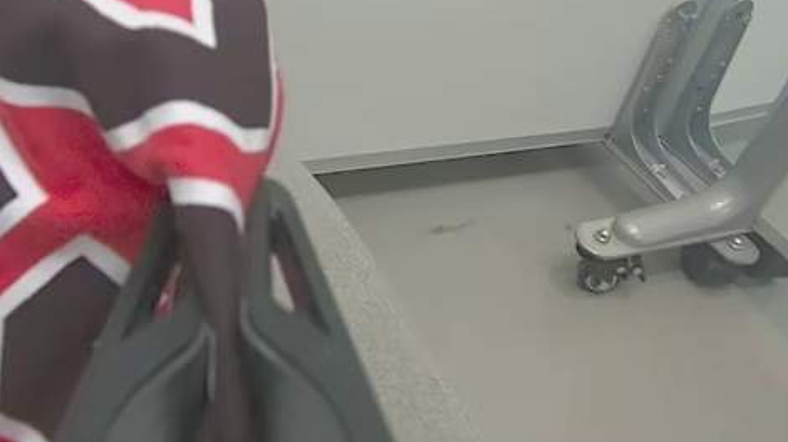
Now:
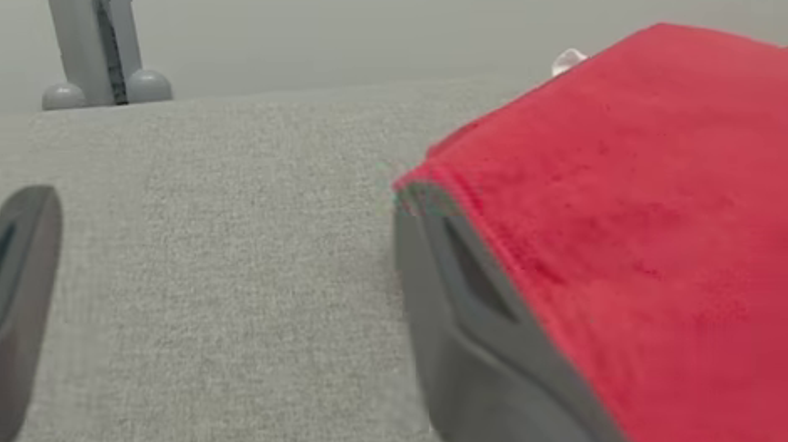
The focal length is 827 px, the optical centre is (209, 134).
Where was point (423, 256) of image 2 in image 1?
moved
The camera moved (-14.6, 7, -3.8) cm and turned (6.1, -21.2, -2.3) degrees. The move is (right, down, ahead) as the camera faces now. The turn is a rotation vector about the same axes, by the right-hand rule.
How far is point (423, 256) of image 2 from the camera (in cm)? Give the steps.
Same point in image 1: it moved, so can't triangulate
Depth ≈ 9.5 cm
